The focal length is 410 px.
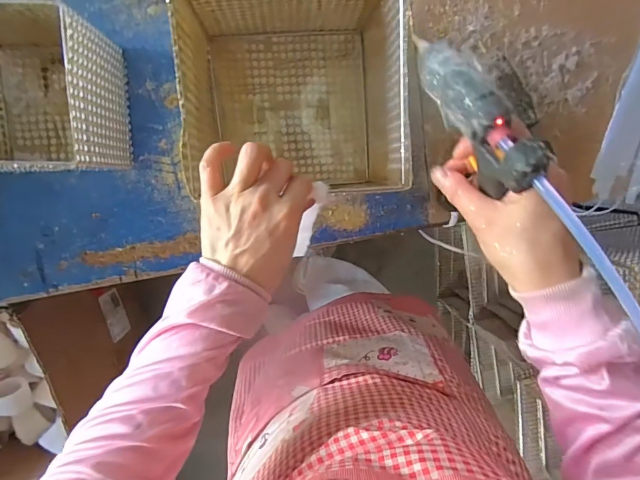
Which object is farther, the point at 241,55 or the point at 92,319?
the point at 92,319

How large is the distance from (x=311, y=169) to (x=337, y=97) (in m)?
0.10

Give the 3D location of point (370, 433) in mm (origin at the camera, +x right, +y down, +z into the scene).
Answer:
(41, 157, 331)

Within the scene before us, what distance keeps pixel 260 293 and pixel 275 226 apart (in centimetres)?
5.6

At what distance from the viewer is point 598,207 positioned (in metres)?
0.81

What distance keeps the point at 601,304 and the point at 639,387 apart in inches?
2.40

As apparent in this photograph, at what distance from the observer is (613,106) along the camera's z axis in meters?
0.61

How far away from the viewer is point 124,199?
1.879 ft

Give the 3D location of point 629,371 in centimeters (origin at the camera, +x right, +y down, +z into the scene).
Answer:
(20.8, 8.9, 27.6)

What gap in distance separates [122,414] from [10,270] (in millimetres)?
411

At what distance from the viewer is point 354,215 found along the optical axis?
1.948 ft

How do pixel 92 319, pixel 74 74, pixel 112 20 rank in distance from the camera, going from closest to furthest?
pixel 74 74
pixel 112 20
pixel 92 319

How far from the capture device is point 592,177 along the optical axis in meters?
0.61

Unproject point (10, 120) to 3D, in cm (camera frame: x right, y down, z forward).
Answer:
(-41.5, -16.0, 56.1)

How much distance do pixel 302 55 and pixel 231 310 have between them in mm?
399

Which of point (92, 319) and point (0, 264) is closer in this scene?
point (0, 264)

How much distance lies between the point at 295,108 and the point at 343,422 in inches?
15.78

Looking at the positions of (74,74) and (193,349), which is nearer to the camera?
(193,349)

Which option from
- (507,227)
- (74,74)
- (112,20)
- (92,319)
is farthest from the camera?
(92,319)

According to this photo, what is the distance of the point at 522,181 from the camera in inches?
9.64

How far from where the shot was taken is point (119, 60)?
0.55m

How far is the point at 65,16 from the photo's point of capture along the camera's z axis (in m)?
0.41

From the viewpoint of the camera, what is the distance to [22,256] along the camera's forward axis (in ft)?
1.87
